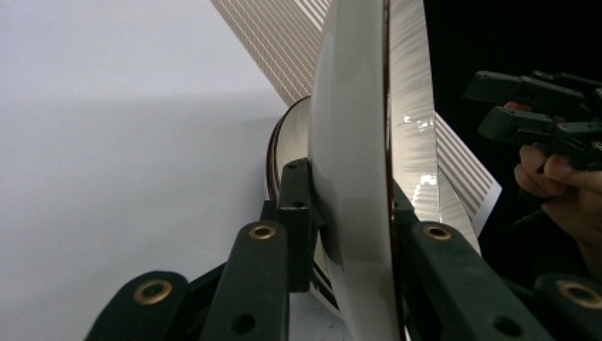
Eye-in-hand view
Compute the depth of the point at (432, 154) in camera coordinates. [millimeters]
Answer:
216
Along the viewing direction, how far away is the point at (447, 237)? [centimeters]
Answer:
7.1
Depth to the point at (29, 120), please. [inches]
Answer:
5.7
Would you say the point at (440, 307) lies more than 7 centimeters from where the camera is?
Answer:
No.
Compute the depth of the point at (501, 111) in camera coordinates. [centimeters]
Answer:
23.1
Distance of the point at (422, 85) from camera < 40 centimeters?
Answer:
Yes.
